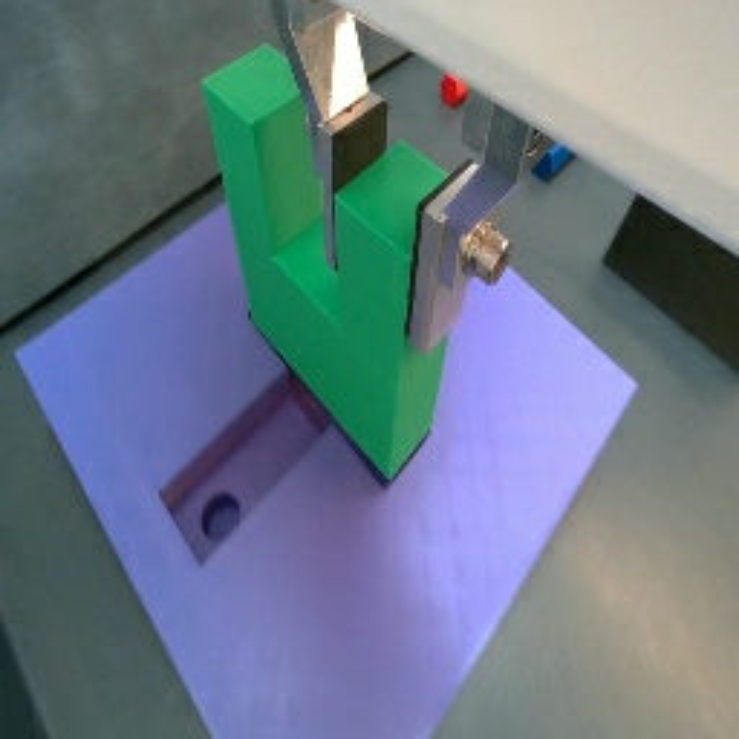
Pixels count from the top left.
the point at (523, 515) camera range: 205 mm
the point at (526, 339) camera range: 248 mm
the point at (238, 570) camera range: 189 mm
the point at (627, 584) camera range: 249 mm
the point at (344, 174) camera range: 139 mm
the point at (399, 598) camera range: 188 mm
